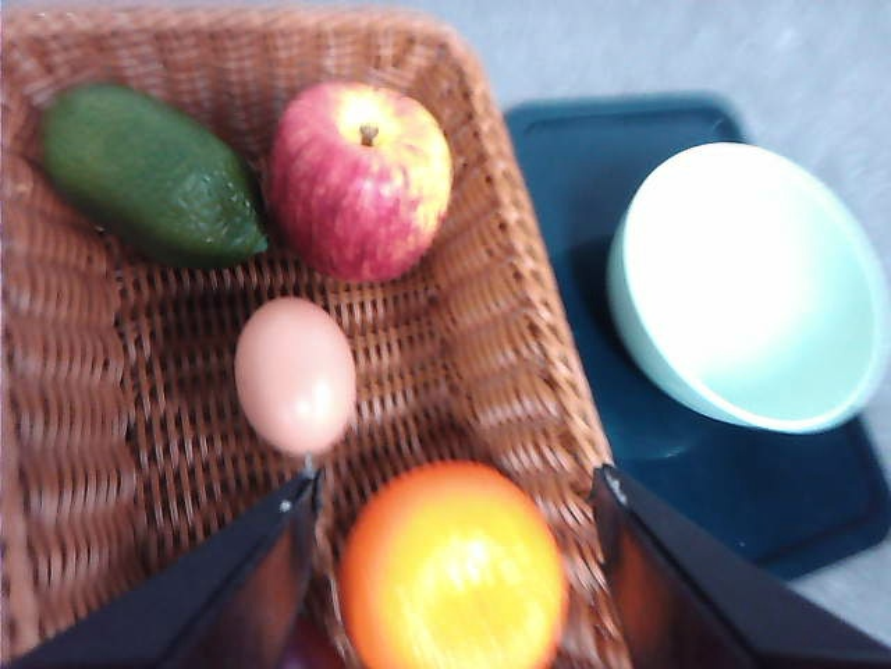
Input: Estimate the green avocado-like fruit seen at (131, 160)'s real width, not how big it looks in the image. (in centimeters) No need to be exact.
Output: 5 cm
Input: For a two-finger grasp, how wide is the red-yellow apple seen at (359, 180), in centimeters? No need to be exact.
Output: 7 cm
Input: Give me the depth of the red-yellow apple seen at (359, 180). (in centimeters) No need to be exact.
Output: 22 cm
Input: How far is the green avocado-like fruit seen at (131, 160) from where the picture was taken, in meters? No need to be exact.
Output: 0.22 m
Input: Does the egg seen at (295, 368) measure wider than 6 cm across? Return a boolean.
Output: false
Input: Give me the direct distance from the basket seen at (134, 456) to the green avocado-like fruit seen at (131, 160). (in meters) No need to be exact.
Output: 0.11 m
